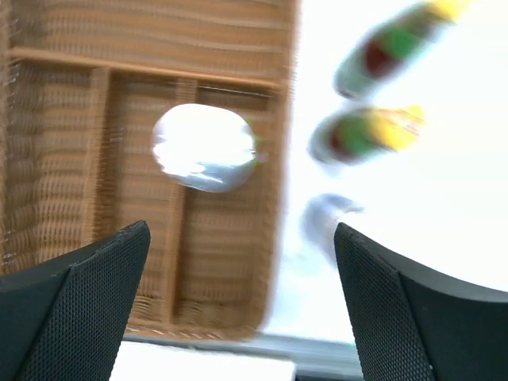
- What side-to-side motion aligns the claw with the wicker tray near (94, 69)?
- 15.2 cm to the left
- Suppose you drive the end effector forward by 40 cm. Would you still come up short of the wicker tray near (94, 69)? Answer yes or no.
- No
